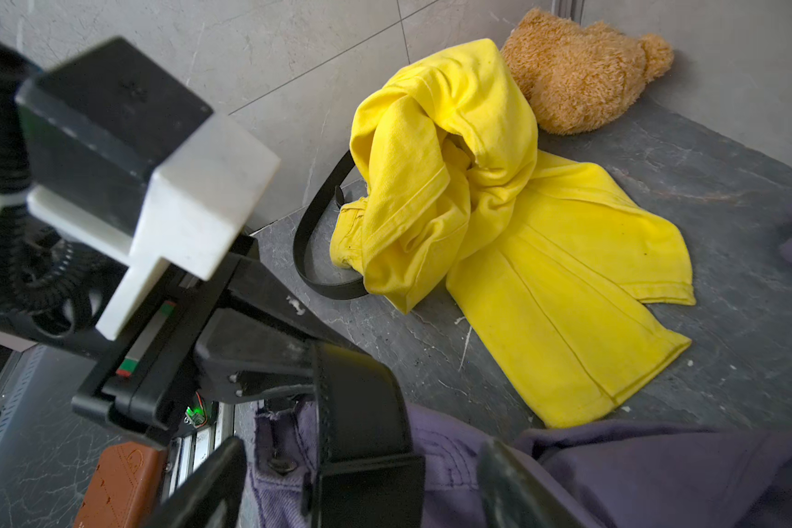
If I'm looking into the lens and want the wide strap at (341, 291) moved next to the brown wallet at (120, 496), do I move it to my right or left?
Options: right | left
=> right
Shove the brown wallet at (120, 496) away from the wide strap at (341, 291): does it go left or right in this picture?
Options: left | right
=> left
To find the purple trousers at (671, 486) in a copy of this photo flipped top-to-bottom, should you look on the left or right?
Options: right | left
=> right
In a top-to-bottom list of what's in the photo, would the wide strap at (341, 291) be placed ahead of the brown wallet at (120, 496)?
Options: no | yes
=> yes
